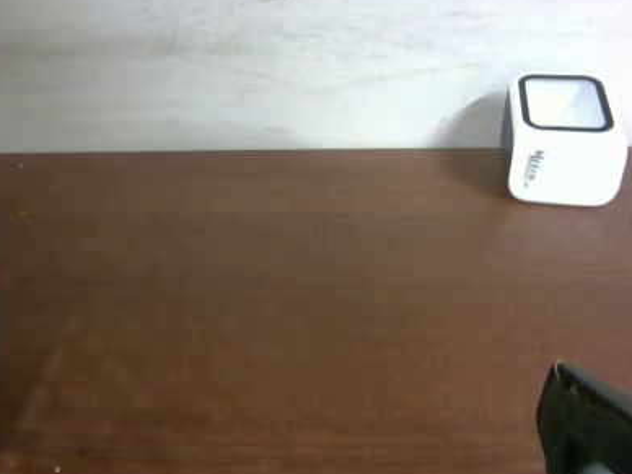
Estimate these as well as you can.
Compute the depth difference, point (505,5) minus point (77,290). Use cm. 16.0 cm.
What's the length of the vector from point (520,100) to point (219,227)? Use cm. 31.3 cm.
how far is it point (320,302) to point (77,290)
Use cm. 18.8 cm.
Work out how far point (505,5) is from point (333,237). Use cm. 30.6 cm.
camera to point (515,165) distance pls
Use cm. 50.7 cm.
